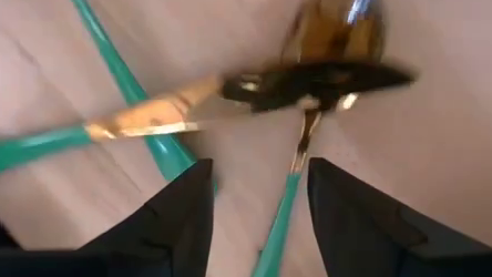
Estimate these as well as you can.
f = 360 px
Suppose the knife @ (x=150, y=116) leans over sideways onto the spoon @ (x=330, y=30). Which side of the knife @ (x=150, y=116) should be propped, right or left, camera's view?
right
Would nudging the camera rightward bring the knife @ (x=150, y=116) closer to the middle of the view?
no
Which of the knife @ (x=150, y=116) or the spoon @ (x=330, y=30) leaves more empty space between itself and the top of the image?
the knife
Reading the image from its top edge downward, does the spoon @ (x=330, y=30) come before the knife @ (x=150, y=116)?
yes
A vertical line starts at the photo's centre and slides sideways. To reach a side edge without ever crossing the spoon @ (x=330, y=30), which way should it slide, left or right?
left
